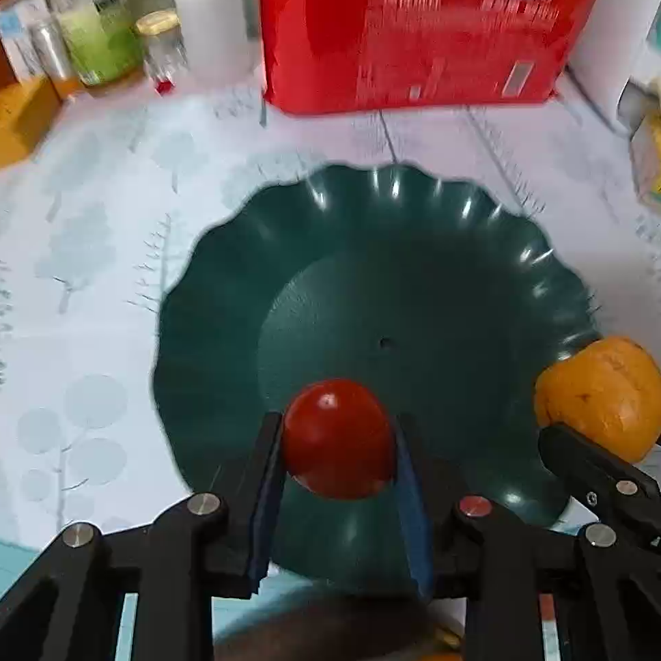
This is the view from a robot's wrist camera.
Set the gripper width for the red tomato at [336, 432]: how wide is it? No need to be exact. Tell me briefly.
=> Somewhere near 3cm.
Can you tell me which is farther away, the red tomato at [336, 432] or the dark green scalloped plate at [393, 278]? Tell me briefly.
=> The dark green scalloped plate is the farther one.
